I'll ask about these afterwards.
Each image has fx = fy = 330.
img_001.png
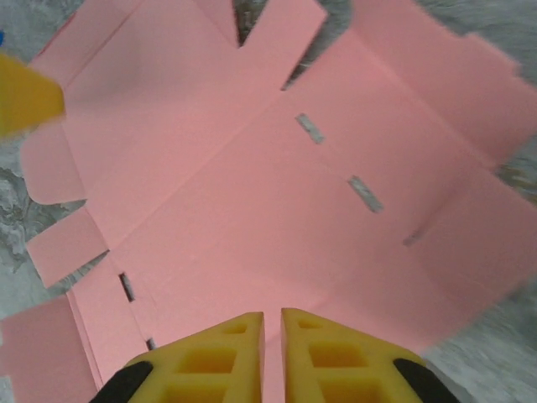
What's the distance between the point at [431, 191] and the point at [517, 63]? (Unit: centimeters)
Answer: 6.4cm.
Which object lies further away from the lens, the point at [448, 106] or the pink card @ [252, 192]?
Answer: The pink card @ [252, 192].
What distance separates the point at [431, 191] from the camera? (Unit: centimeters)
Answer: 14.3cm.
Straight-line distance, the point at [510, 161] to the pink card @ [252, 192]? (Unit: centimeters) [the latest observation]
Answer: 11.8cm.
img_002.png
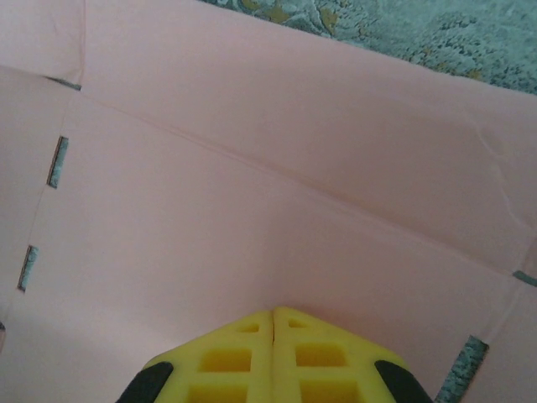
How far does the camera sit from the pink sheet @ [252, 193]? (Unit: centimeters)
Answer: 9.9cm.
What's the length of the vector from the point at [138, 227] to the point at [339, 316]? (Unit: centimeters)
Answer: 7.2cm.
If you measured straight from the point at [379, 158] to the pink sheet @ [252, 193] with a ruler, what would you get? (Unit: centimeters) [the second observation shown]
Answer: 3.7cm.
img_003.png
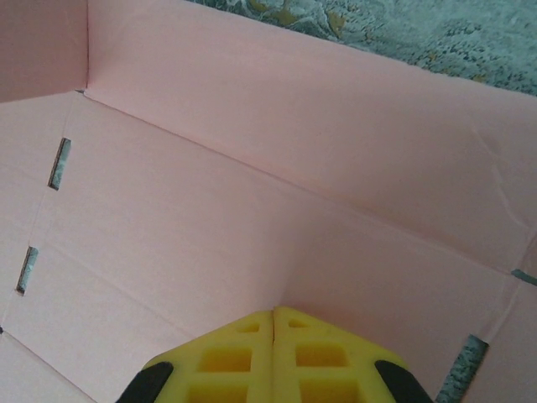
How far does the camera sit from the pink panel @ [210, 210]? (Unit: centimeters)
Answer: 10.4cm.
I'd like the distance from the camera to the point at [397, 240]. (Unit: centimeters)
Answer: 8.7cm.
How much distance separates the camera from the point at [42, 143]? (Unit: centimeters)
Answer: 12.6cm.
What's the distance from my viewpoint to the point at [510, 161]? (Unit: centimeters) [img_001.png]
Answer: 13.2cm.
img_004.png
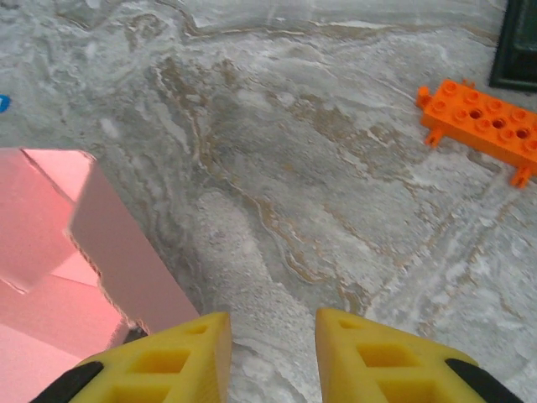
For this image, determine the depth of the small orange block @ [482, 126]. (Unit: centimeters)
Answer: 22.9cm.
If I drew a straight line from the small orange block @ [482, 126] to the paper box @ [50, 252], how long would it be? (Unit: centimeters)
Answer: 27.0cm.
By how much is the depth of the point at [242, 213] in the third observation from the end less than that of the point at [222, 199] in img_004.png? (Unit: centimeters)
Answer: 18.8cm.
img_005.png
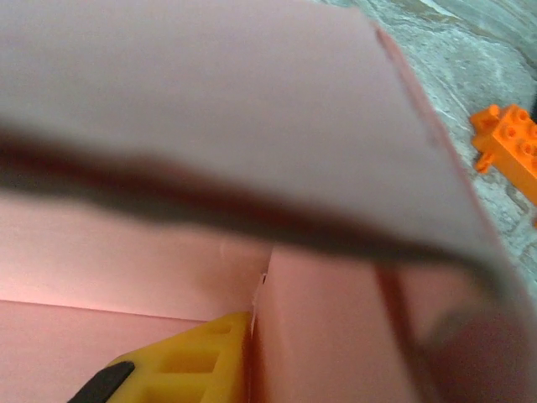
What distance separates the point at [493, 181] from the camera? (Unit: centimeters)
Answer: 23.5cm.
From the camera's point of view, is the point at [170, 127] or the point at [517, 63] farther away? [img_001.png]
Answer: The point at [170, 127].
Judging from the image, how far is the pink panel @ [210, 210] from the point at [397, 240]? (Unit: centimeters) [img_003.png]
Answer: 5.6cm.
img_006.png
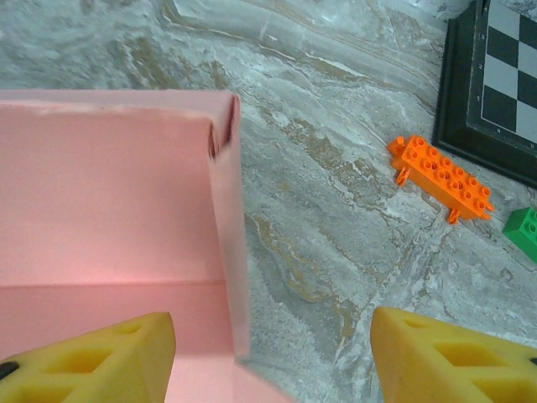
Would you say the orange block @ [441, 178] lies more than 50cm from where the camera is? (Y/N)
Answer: N.
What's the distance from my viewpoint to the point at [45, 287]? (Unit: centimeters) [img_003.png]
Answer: 12.5cm.
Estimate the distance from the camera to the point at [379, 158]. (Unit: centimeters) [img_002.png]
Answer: 8.7cm.
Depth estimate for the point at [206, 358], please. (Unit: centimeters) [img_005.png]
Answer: 7.2cm.
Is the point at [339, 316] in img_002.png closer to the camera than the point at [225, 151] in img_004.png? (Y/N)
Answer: Y.
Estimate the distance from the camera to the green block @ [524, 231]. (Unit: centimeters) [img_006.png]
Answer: 31.5cm.
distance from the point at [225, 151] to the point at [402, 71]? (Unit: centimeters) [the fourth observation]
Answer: 16.6cm.
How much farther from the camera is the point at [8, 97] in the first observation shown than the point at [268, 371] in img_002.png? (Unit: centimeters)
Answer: 5.8cm.
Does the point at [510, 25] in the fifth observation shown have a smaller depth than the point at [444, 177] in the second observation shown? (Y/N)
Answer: N.
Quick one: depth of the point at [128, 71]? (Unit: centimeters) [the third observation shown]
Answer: 11.3cm.
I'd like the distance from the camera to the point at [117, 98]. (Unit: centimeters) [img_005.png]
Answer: 18.5cm.
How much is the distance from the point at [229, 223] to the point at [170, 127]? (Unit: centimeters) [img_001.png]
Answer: 7.8cm.
